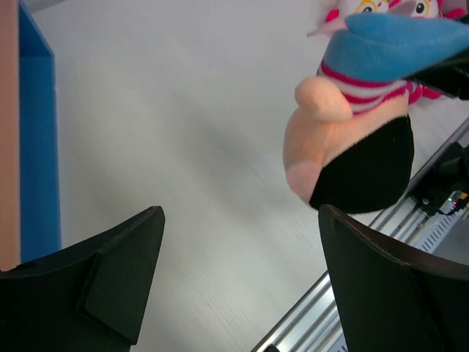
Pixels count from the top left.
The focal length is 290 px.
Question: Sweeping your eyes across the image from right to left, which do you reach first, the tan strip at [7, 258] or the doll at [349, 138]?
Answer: the doll

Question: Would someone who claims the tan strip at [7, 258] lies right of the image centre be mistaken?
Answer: yes

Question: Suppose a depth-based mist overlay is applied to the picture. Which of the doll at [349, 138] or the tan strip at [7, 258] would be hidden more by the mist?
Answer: the tan strip

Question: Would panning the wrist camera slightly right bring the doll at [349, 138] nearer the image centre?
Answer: yes

